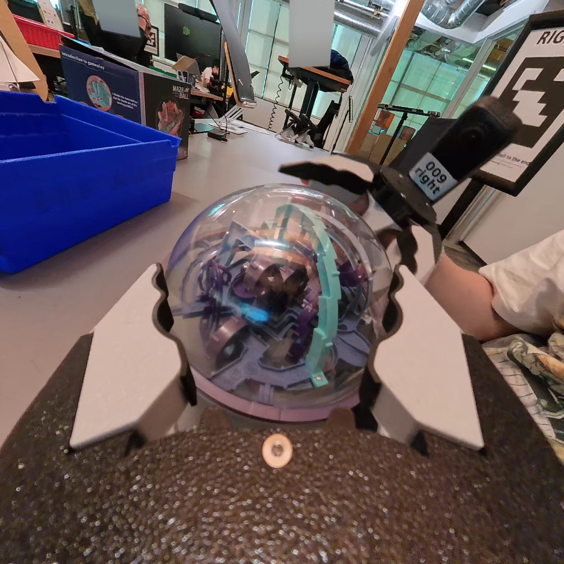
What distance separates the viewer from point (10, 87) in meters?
0.332

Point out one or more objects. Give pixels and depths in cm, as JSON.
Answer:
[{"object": "maze ball", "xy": [278, 307], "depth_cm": 11.4}, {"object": "blue bin", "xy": [67, 181], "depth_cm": 23.2}]

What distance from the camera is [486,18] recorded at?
148.90 inches

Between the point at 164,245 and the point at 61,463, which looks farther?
the point at 164,245

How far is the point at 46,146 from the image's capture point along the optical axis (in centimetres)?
38.6

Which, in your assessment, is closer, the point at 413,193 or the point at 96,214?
the point at 413,193

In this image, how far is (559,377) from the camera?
9.82 inches

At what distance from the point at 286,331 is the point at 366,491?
0.235ft

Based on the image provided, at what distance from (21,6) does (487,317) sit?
22.143 ft

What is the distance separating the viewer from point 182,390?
6.8 cm

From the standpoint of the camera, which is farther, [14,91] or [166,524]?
[14,91]

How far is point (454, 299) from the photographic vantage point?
0.355 m

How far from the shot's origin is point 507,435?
57 mm

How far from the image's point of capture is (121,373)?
69mm

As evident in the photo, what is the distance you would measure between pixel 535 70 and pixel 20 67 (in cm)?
95.2

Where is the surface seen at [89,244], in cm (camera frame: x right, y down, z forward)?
(-22.9, -4.6, 28.8)

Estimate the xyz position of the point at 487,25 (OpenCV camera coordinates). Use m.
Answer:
(3.064, -3.838, 3.690)

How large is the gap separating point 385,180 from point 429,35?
717.4cm
